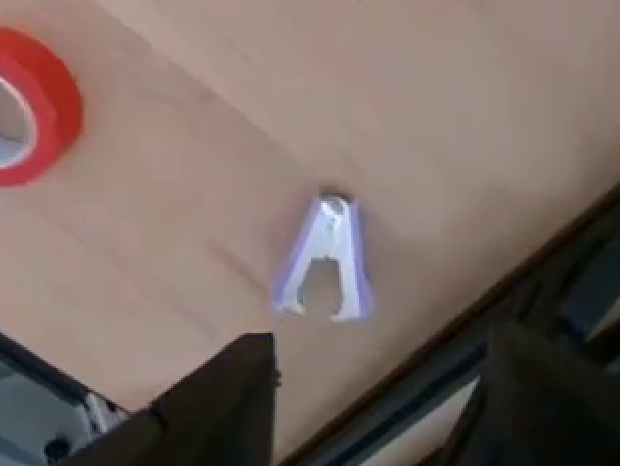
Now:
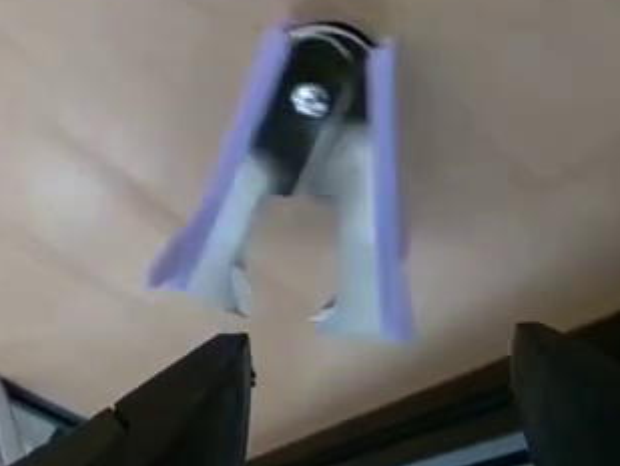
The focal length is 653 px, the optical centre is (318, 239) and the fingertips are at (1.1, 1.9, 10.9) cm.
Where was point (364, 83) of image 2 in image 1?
[347, 218]
